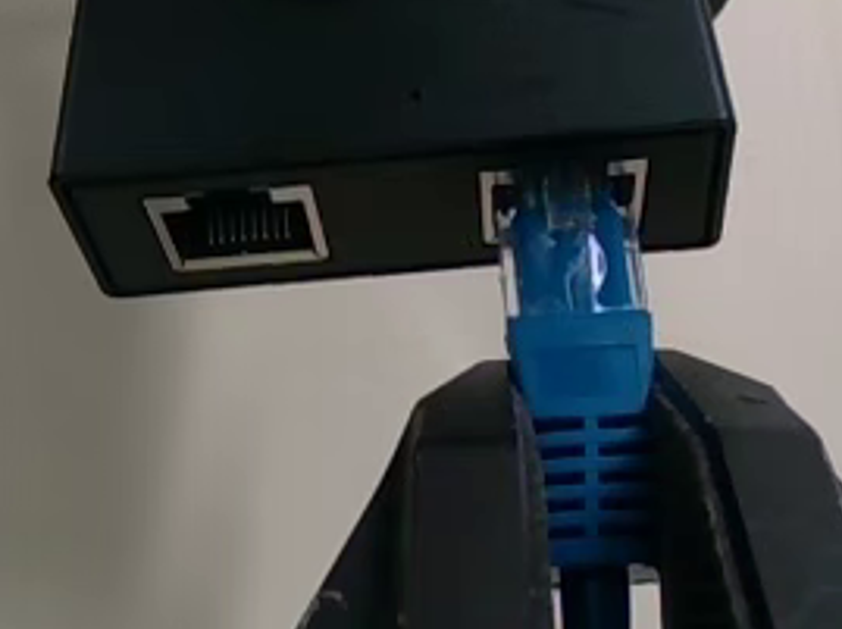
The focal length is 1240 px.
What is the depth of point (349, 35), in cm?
11.2
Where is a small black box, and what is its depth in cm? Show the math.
Position in the image: (267, 126)
Edges: (69, 64), (706, 10)
Apparent size = sqrt((706 - 69)^2 + (64 - 10)^2) = 639 px
Physical size ≈ 5.7 cm
Depth = focal length * physical size / apparent size = 1240 * 5.7 / 639 = 11.1 cm
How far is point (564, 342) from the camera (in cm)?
9.3
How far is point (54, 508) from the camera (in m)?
0.209
